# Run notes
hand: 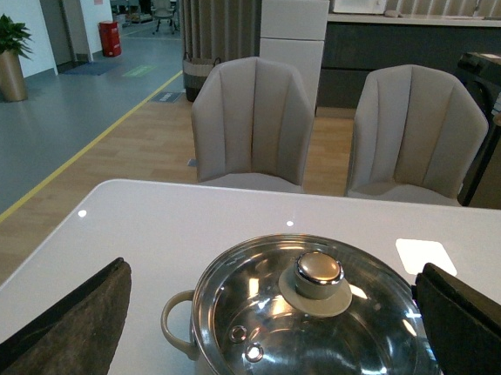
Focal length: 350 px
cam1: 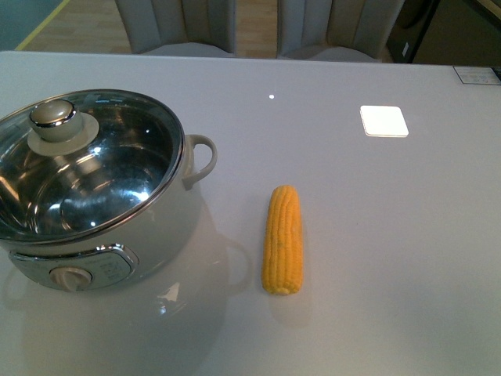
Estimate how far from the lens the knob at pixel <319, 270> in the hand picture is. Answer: Its depth is about 12.7 inches.
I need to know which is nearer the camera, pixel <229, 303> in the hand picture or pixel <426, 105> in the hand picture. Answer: Pixel <229, 303> in the hand picture, I think.
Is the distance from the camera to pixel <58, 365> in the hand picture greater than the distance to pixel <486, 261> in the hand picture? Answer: nope
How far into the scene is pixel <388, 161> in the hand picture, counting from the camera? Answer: About 57.5 inches from the camera.
